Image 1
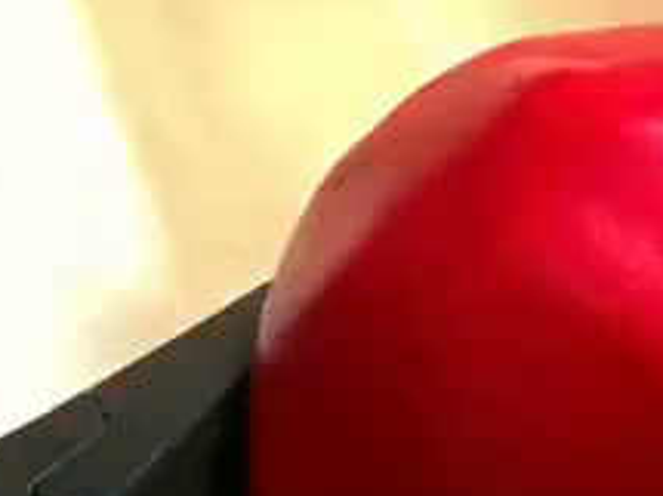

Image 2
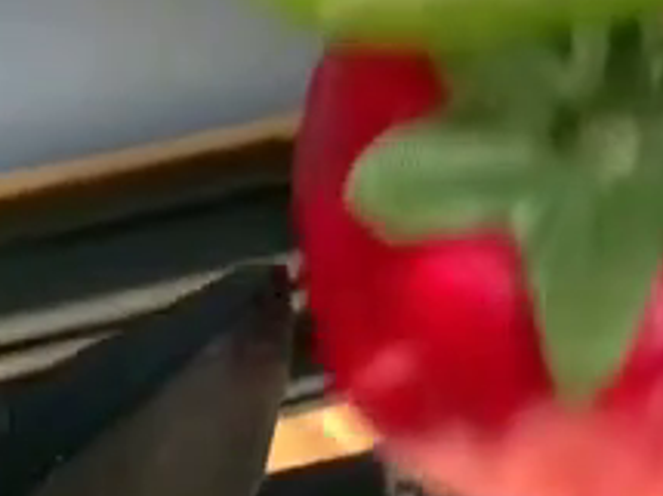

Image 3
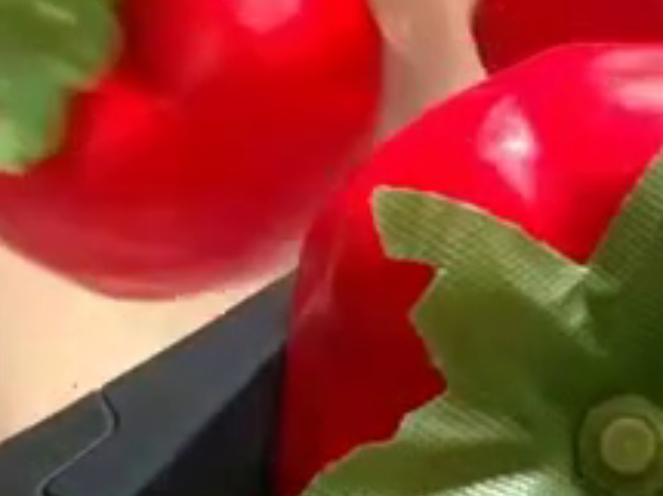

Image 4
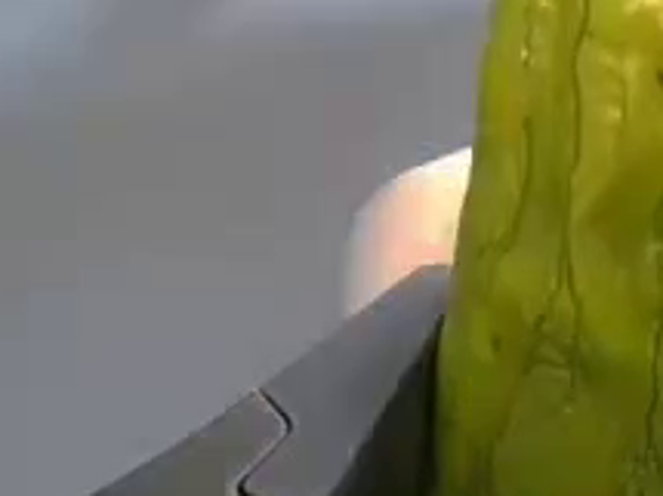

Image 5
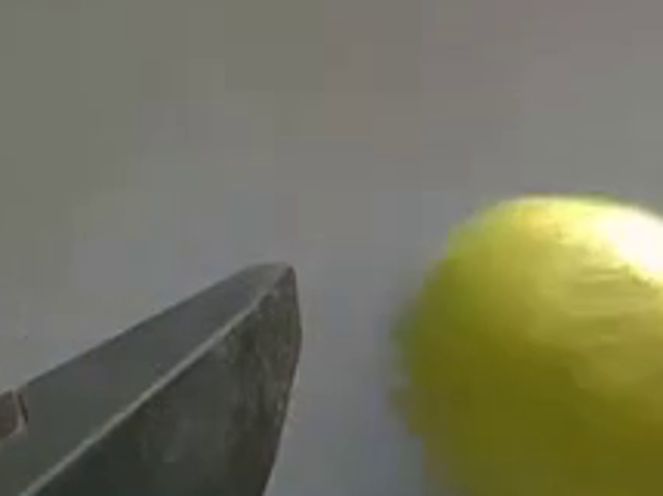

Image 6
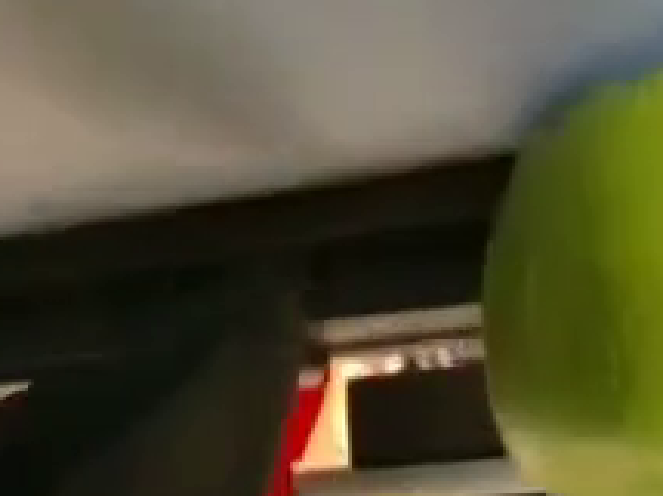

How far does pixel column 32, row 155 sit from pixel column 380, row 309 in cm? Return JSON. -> {"answer_cm": 5.1}
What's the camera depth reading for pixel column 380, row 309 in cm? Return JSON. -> {"answer_cm": 15.1}
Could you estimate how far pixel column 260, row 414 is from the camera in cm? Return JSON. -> {"answer_cm": 9.9}
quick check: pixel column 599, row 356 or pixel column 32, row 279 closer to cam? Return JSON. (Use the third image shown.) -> {"answer": "pixel column 599, row 356"}
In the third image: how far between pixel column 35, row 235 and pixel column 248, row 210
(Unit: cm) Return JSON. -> {"answer_cm": 3.2}
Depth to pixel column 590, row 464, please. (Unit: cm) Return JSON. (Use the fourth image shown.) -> {"answer_cm": 7.6}
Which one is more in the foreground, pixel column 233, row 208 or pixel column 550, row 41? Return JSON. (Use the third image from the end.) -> {"answer": "pixel column 550, row 41"}
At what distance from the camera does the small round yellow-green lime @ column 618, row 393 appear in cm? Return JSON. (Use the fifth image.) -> {"answer_cm": 12.2}
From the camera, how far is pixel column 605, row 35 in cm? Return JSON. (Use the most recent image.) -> {"answer_cm": 9.8}
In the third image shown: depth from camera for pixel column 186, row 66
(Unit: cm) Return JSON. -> {"answer_cm": 15.0}
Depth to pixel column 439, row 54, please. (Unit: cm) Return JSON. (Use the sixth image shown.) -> {"answer_cm": 10.3}
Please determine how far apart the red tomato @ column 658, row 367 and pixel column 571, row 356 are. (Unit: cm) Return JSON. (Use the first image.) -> {"answer_cm": 0.6}
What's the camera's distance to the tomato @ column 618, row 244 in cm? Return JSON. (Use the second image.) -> {"answer_cm": 10.0}
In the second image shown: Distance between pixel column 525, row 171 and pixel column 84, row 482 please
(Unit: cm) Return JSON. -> {"answer_cm": 5.0}
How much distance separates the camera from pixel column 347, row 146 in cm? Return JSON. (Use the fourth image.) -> {"answer_cm": 33.0}
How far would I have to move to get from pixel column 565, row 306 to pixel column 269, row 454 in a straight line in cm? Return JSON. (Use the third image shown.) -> {"answer_cm": 3.2}
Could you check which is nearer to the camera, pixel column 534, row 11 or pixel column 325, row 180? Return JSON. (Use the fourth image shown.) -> {"answer": "pixel column 534, row 11"}
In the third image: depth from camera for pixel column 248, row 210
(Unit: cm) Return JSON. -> {"answer_cm": 16.0}
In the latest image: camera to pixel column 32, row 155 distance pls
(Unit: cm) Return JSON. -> {"answer_cm": 13.4}
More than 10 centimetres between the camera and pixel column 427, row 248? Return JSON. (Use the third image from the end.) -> {"answer": true}
